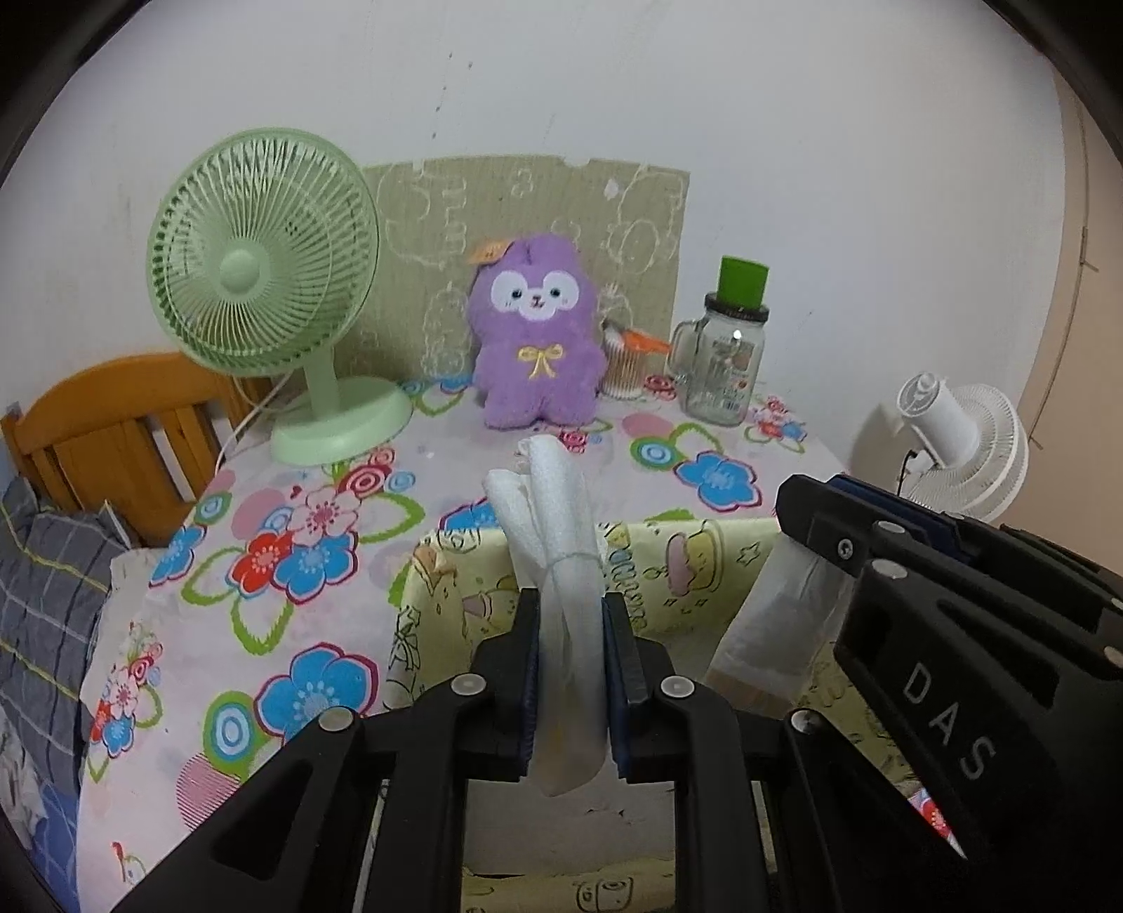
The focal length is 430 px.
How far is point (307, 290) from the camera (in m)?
0.263
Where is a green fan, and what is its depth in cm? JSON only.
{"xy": [263, 242], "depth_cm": 21.8}
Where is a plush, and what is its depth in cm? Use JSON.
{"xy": [532, 303], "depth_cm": 41.1}
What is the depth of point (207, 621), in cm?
23.4
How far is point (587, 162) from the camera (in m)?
0.397
